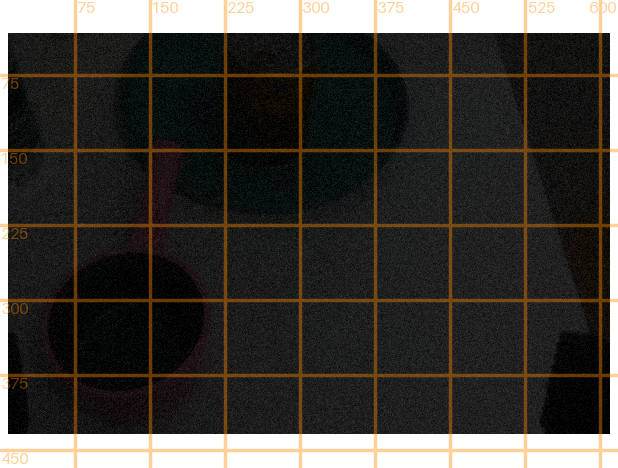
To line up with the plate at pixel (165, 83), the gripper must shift left.
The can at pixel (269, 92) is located thirty-one centimetres from the end effector's fingertips.
